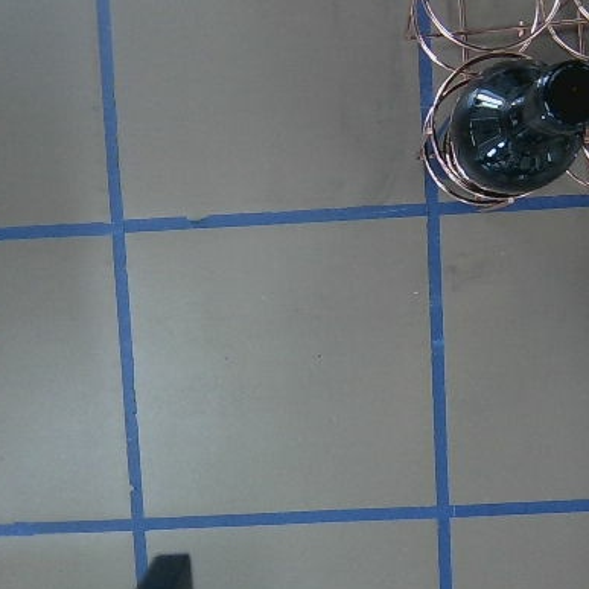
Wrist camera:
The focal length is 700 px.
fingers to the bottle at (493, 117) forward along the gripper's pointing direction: 22 cm
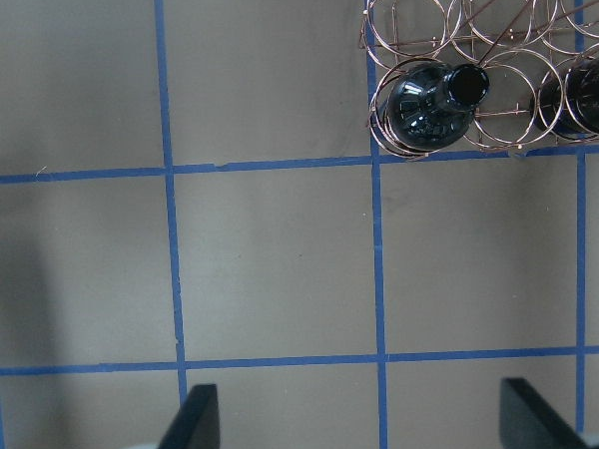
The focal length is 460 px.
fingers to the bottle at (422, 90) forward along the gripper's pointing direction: 21 cm
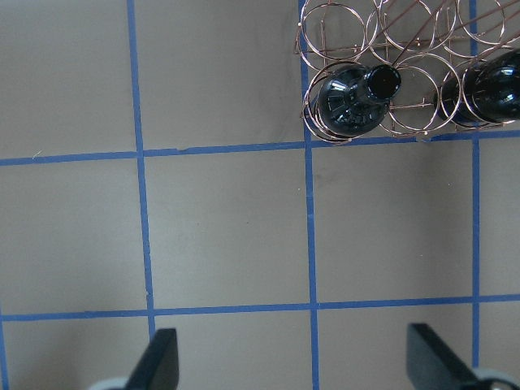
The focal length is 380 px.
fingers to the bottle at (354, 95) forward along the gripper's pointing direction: 19 cm
